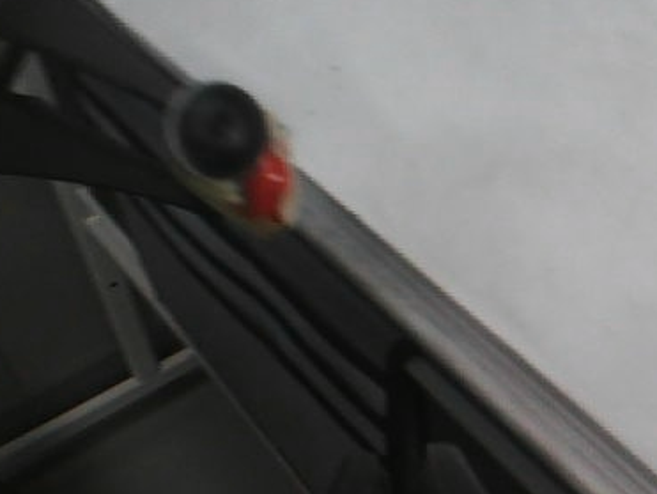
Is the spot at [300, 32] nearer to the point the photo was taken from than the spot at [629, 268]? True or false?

false

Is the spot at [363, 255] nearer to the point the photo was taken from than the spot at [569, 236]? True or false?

false

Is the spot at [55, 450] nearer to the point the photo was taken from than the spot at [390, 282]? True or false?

false

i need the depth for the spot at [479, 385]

0.283 metres

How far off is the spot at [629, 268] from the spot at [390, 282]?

0.090 metres

